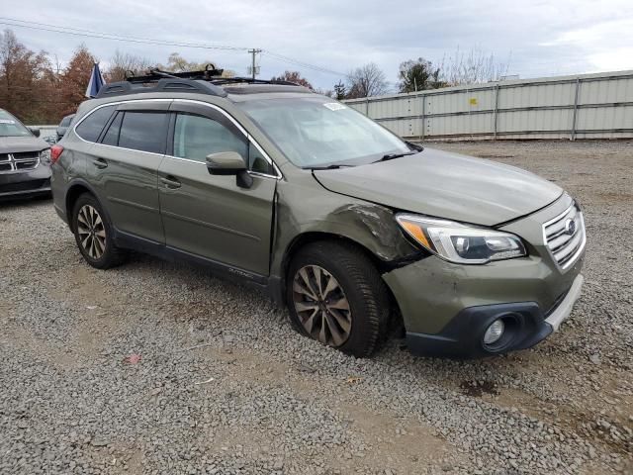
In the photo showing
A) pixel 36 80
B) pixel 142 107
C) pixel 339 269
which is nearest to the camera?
pixel 339 269

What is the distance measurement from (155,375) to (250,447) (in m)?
0.95

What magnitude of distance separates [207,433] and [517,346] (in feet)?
5.53

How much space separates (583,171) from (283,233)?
30.8 feet

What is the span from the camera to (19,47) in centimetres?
5053

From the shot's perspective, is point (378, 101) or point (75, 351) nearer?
point (75, 351)

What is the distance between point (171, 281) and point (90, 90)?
11.4m

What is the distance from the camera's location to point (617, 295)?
402 cm

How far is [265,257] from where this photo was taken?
3391 mm

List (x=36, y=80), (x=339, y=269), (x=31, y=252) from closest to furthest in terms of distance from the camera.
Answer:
(x=339, y=269), (x=31, y=252), (x=36, y=80)

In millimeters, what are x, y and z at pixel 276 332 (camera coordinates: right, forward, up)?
(-287, 3629, -684)

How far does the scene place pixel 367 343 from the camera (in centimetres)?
302

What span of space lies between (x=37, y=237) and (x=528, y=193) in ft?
19.5

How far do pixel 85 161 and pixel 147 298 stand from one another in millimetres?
1507

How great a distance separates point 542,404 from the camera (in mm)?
2732

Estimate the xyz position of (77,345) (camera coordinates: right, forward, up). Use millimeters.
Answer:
(-1667, 3533, -756)

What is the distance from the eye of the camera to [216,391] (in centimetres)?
294

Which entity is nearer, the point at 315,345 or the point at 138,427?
the point at 138,427

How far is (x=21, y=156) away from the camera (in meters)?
8.52

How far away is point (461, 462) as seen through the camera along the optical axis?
2.34 meters

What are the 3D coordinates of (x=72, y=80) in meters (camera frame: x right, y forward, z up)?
(-25.91, 53.81, 16.66)

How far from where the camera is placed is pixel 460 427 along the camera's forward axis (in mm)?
2576

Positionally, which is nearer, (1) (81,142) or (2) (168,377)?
(2) (168,377)
